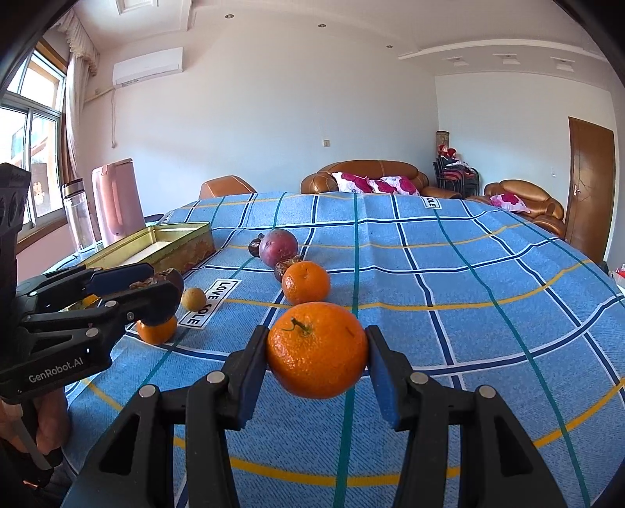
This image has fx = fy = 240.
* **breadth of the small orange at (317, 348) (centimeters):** 4.3
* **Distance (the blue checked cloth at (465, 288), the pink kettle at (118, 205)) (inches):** 26.3
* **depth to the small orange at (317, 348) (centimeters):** 9.1
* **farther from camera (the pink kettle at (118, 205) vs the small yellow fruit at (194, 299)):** pink kettle
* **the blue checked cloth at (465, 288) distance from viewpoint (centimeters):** 23.4
